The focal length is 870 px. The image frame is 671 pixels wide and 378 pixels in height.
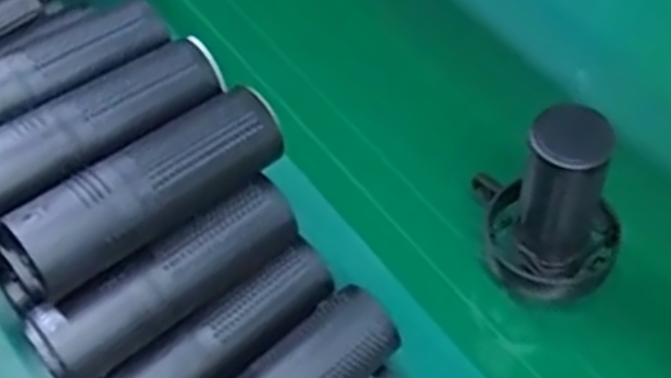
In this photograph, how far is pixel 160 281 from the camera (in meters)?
0.525

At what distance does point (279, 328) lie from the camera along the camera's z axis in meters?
0.563

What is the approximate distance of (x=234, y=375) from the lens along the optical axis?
55.0cm

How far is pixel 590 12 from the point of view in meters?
1.508

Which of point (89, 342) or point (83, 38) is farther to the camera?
point (83, 38)

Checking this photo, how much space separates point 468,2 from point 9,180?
3.736ft

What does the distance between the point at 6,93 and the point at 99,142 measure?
7.8 cm

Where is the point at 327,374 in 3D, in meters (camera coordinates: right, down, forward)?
(-0.005, 0.115, 0.544)

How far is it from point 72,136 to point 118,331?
0.393ft

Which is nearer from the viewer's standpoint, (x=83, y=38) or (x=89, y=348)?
(x=89, y=348)

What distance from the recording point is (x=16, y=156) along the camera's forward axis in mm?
514

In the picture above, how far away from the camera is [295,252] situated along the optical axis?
0.578 metres

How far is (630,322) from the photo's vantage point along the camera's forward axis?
89.8 cm

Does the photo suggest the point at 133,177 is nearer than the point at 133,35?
Yes

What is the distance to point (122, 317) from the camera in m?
0.518

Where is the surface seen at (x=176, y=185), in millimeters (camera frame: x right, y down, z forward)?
(-93, -2, 509)

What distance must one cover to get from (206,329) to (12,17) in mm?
336

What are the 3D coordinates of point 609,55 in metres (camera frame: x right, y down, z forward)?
(0.486, -0.237, 1.527)

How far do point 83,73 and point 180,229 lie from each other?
0.121m

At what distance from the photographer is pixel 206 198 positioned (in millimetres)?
535

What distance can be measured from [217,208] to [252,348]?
3.65 inches
